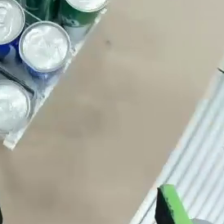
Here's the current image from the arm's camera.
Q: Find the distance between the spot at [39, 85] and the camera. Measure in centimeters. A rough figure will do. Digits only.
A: 41
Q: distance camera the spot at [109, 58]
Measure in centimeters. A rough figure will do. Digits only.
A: 44
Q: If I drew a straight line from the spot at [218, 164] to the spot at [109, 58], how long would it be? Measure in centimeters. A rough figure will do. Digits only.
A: 38
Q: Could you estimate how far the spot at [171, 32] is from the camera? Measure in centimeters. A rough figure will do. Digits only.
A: 47
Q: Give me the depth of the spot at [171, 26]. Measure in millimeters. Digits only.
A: 471
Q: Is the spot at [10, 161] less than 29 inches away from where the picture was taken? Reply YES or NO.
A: YES
